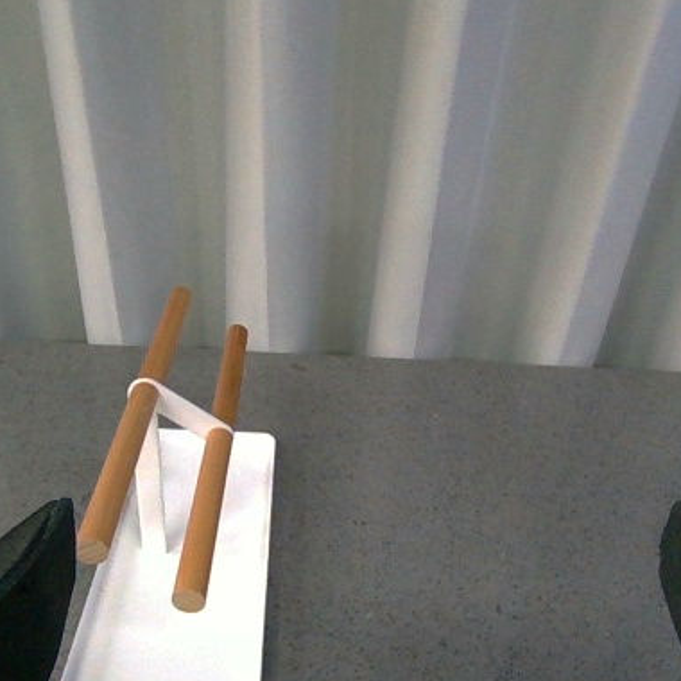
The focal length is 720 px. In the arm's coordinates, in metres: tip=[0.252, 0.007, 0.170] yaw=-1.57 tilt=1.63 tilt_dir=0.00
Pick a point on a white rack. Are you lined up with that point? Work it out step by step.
White rack: pixel (174, 628)
Going straight down, the gripper lands: below the image
Offset right in the image ≈ -0.073 m
Offset up in the image ≈ 0.229 m
Image right, in the arm's axes = (cos(yaw), sin(yaw)) = (cos(-1.57), sin(-1.57)) = (0.001, -1.000)
Image up, in the arm's axes = (-sin(yaw), cos(yaw)) = (1.000, 0.001)
Move = offset right × image right + offset up × image up = -0.073 × (0.001, -1.000) + 0.229 × (1.000, 0.001) = (0.229, 0.073) m
Target = tip + move = (0.252, 0.007) + (0.229, 0.073) = (0.481, 0.080) m
Distance to move = √(0.229² + 0.073²) = 0.240 m
Lined up (within 0.02 m)? 0.240 ≥ 0.02, so no
